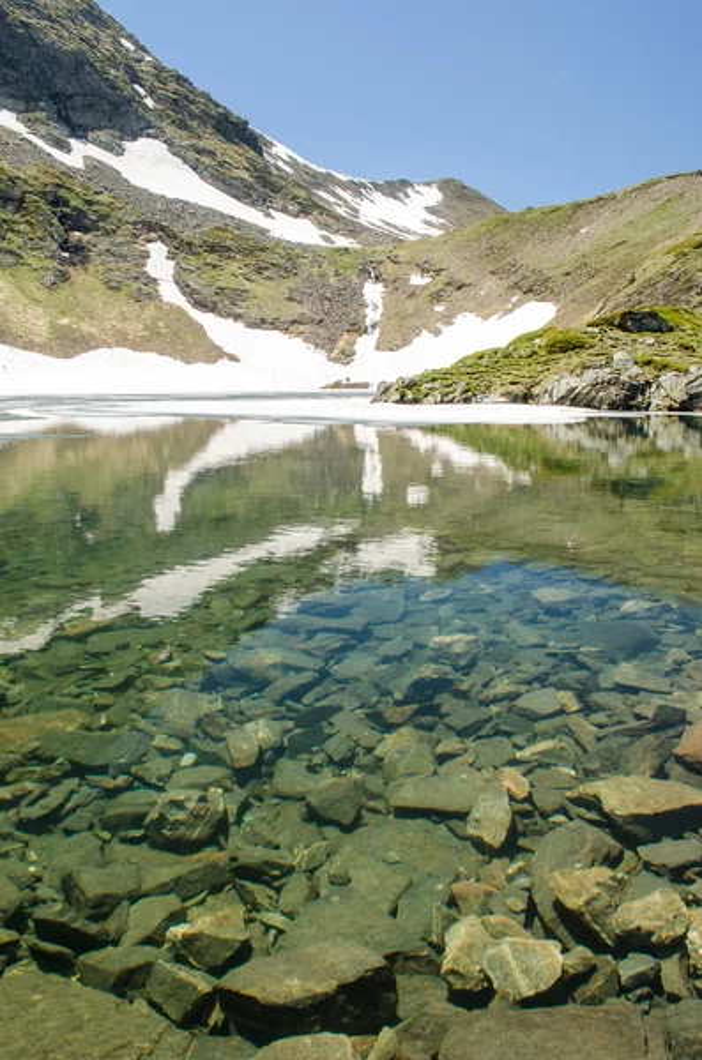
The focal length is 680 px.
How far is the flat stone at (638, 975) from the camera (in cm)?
375.2
